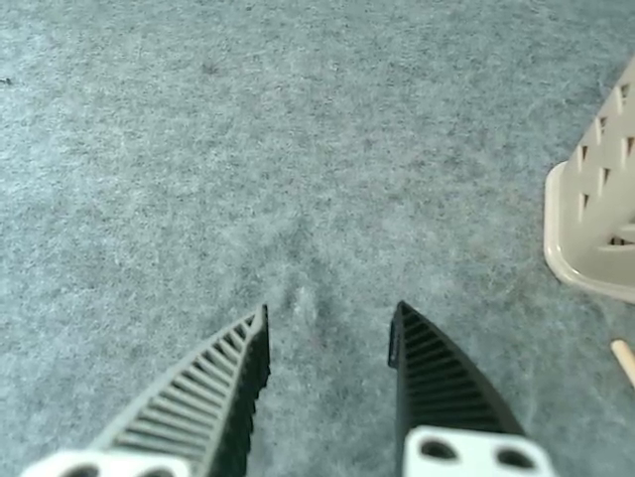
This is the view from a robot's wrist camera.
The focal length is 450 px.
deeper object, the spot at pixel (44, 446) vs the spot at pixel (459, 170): The spot at pixel (459, 170).
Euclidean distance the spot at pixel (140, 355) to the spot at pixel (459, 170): 0.171 m.
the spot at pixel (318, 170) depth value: 0.230 m.
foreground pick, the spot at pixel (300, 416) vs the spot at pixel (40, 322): The spot at pixel (300, 416).
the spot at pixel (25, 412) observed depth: 0.177 m.
